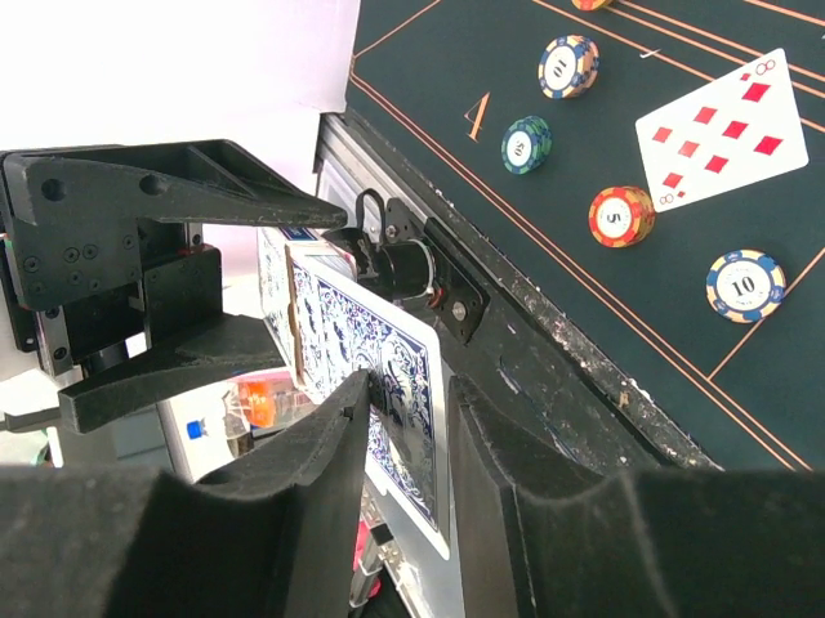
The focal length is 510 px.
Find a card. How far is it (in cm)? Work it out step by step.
Location: (728, 135)
Edge pixels: (705, 86), (738, 187)
Span in the image = sqrt((738 - 705)^2 + (187 - 86)^2) = 106 px
Actual span: about 6.4 cm
Distance = focal length * actual span / span in the image = 510 * 6.4 / 106 = 30.8 cm
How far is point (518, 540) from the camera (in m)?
0.052
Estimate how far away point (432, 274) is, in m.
0.551
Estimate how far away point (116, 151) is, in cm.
20.7
